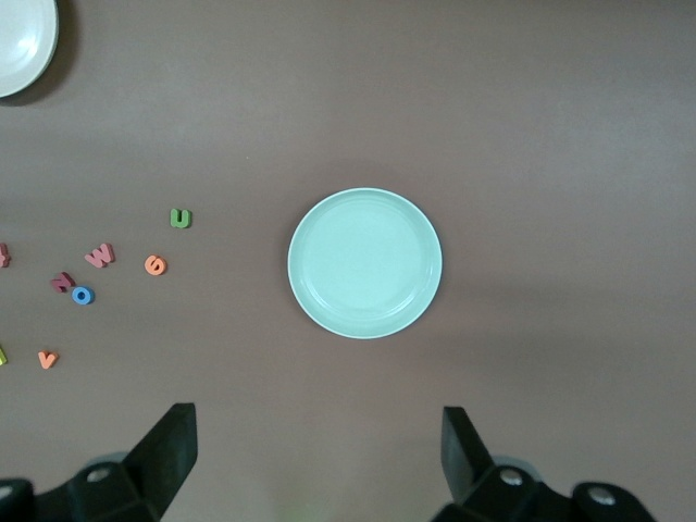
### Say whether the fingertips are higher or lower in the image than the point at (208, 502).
higher

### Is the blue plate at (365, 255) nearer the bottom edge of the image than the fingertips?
no

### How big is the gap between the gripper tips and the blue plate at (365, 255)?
about 40.2 cm

